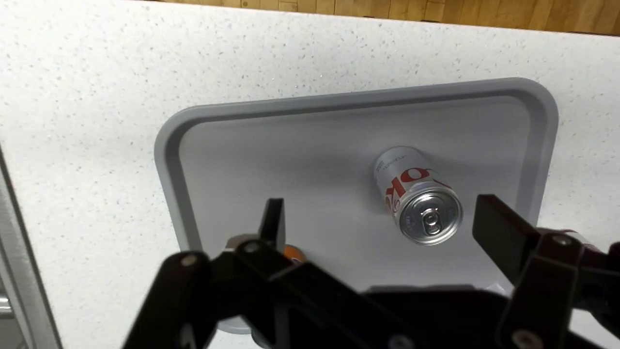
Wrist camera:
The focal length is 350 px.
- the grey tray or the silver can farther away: The grey tray.
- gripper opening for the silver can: 5.1 cm.
